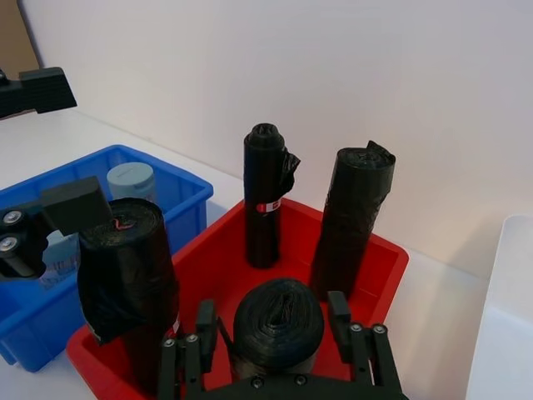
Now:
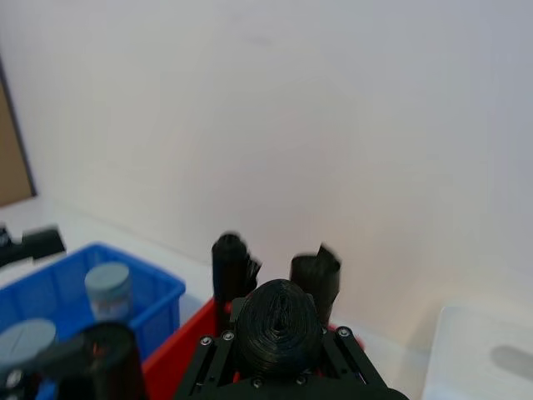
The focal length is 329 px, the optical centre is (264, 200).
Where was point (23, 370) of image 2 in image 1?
[24, 212]
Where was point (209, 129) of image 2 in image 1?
[240, 11]
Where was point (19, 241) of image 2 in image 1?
[16, 79]
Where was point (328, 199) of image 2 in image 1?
[377, 95]
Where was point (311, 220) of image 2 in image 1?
[355, 121]
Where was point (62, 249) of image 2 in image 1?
[72, 100]
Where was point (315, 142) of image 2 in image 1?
[369, 21]
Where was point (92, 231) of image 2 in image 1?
[113, 138]
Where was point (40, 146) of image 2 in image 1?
[53, 45]
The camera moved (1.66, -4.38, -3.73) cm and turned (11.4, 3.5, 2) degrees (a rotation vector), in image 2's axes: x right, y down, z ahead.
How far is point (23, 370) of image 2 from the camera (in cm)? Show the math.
In image 1: (24, 212)
Lens distortion: small
Corrected for the turn = (24, 212) rotated by (-11.4, -3.5, -2) degrees = (-15, 291)
Shift in y = 291 - 370 = -79 px
Pixels from centre = 291 - 200 = 91 px
Depth = (focal length * move down - pixels from centre * move ahead) / shift = (329 * (-4.38) - 91 * (-3.73)) / (-79) = (-1441.02 - (-339.43)) / (-79) = -1101.59 / (-79) = 13.9 cm
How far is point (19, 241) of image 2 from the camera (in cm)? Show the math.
In image 1: (16, 79)
Lens distortion: small
Corrected for the turn = (16, 79) rotated by (-11.4, -3.5, -2) degrees = (-6, 154)
Shift in y = 154 - 241 = -87 px
Pixels from centre = 154 - 200 = -46 px
Depth = (focal length * move down - pixels from centre * move ahead) / shift = (329 * (-4.38) - (-46) * (-3.73)) / (-87) = (-1441.02 - 171.58) / (-87) = -1612.6 / (-87) = 18.5 cm
